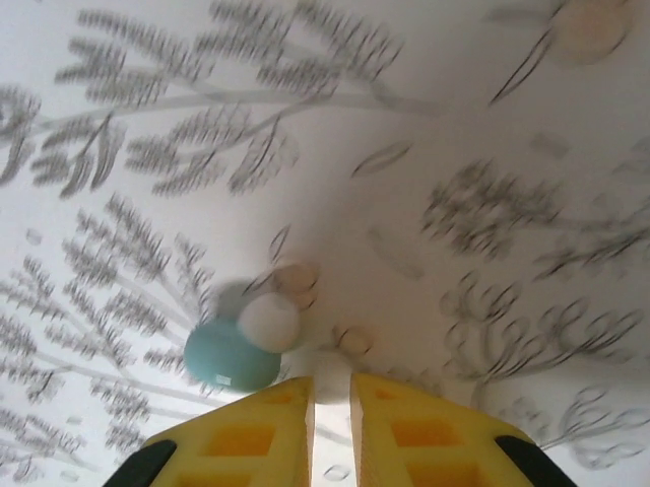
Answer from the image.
Question: Give the depth of the spot at pixel (280, 115) relative to the camera.
[1] 12.1 centimeters [2] 7.4 centimeters
Answer: [2]

Question: Could you work out the distance between the table at (428, 122) and the spot at pixel (602, 110)?
Answer: 2.7 centimeters

Question: As seen in the photo, which lies farther from the camera: the table at (428, 122) or the spot at pixel (40, 465)?
[1] the spot at pixel (40, 465) [2] the table at (428, 122)
Answer: [1]

Question: Camera distance of the spot at pixel (515, 371)?
[1] 0.8 centimeters [2] 1.7 centimeters [3] 3.8 centimeters [4] 8.2 centimeters
Answer: [4]

Question: Is the spot at pixel (602, 110) at a shallower depth than the spot at pixel (232, 377)?
[1] Yes [2] No
Answer: [1]

Question: what's the real distance the spot at pixel (515, 371) to the spot at pixel (566, 75)
[1] 11.3 centimeters [2] 4.0 centimeters [3] 5.7 centimeters [4] 8.0 centimeters
Answer: [3]

Question: How long would a straight line from the spot at pixel (280, 115) to the spot at pixel (40, 465) be?
[1] 27.4 centimeters [2] 7.8 centimeters [3] 4.1 centimeters [4] 14.6 centimeters
Answer: [4]

Question: depth of the spot at pixel (566, 75)
[1] 6.2 centimeters [2] 13.4 centimeters [3] 4.2 centimeters [4] 9.1 centimeters
Answer: [1]

